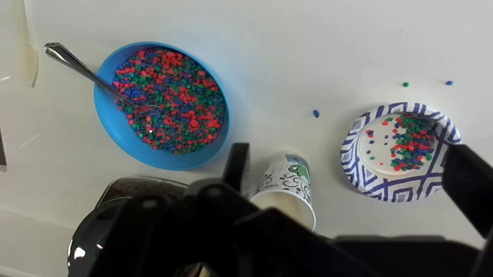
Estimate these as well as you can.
Q: Assess: is the bowl near x=113, y=117 narrow enough for a finger spread of 0.1 m? Reply YES or NO.
A: NO
Q: On screen, must the bowl near x=113, y=117 move down or up to reach the metal spoon near x=76, y=63?
A: up
Q: Centring the metal spoon near x=76, y=63 horizontally in the frame: does it need to travel right or left?
A: right
